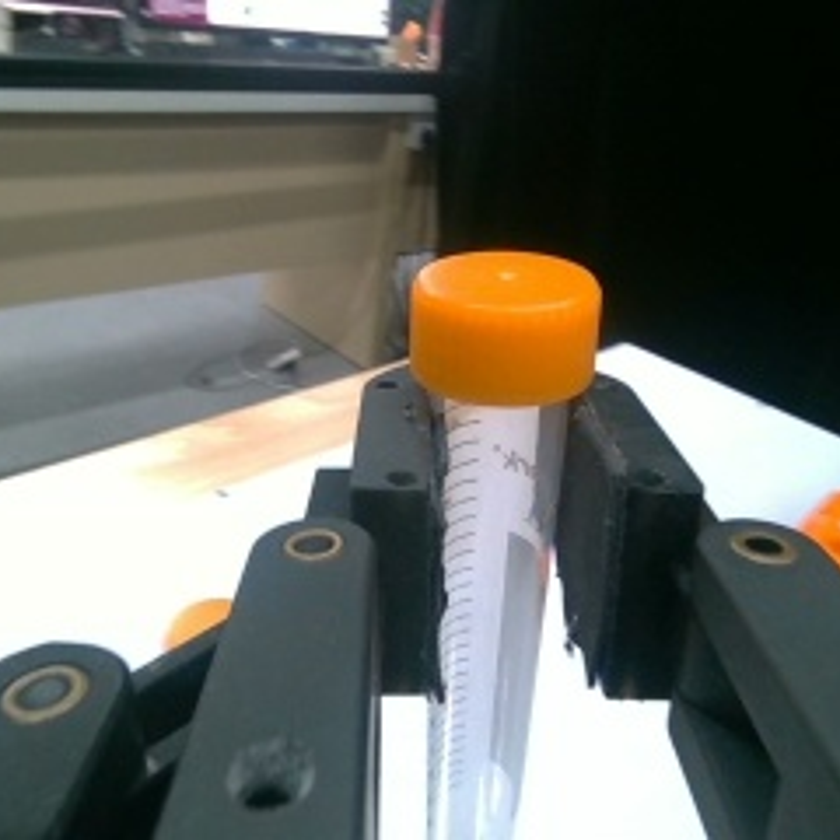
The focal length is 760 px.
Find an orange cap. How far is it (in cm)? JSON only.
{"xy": [502, 341], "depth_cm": 8.5}
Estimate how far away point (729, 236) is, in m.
1.200
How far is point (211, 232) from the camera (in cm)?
163.0
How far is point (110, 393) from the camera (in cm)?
182.0
